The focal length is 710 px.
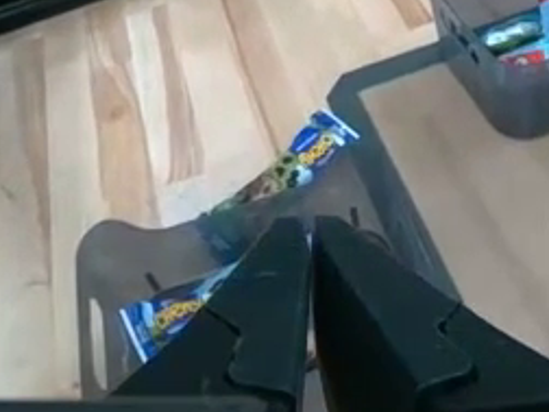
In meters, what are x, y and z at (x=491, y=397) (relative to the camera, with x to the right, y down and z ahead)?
(0.018, 0.016, 0.061)

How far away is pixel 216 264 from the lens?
1.614 feet

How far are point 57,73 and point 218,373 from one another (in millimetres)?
653

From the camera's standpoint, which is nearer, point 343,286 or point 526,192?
point 343,286

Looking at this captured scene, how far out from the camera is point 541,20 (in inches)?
20.48

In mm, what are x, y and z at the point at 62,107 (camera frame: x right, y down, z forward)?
(-193, -90, 634)

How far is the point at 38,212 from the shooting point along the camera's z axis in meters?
0.565

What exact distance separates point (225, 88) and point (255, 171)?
101 millimetres

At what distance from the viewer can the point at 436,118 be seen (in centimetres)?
53.3

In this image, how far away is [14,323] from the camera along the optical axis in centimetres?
50.6

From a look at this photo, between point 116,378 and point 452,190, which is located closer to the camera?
point 116,378

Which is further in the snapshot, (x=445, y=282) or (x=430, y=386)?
(x=445, y=282)

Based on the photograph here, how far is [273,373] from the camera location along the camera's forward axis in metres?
0.064

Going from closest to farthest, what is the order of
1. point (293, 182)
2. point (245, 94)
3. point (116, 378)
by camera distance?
point (116, 378), point (293, 182), point (245, 94)

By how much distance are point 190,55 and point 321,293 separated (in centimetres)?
57.1

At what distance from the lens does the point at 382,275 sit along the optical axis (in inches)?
3.36

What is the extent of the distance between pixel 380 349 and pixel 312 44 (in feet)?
1.840

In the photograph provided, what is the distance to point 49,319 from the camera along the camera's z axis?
0.503 metres

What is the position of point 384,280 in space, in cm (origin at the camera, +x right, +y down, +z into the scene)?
(1.3, 0.8, 8.4)

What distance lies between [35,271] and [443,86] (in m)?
0.341

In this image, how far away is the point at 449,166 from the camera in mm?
505

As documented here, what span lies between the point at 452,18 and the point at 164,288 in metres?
0.277

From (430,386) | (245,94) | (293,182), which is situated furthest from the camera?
(245,94)
